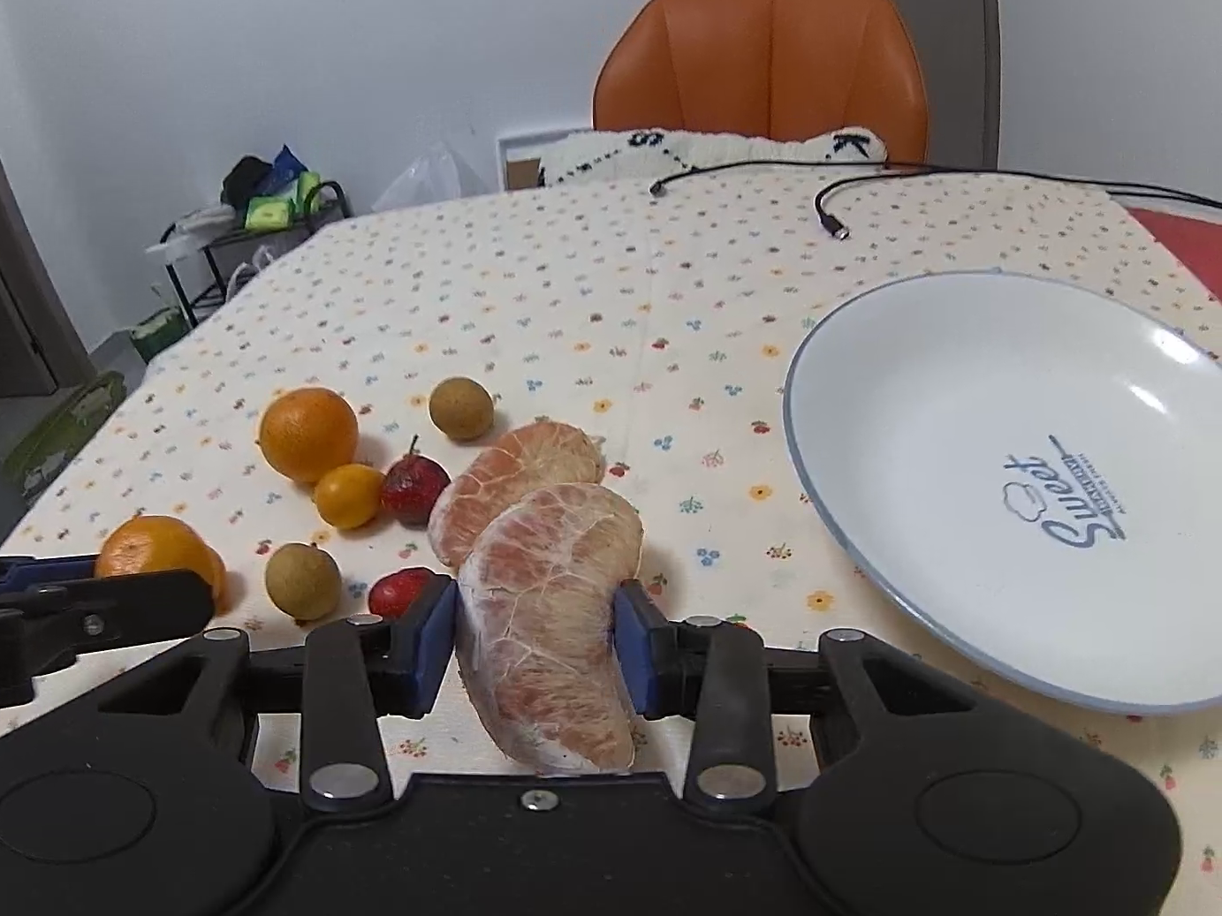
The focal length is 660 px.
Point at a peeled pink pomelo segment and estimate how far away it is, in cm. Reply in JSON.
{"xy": [537, 581], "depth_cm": 12.2}
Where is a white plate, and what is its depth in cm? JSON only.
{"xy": [1013, 450], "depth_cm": 19.7}
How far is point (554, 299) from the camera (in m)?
0.36
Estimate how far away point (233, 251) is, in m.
1.87
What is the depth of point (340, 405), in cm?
26.1
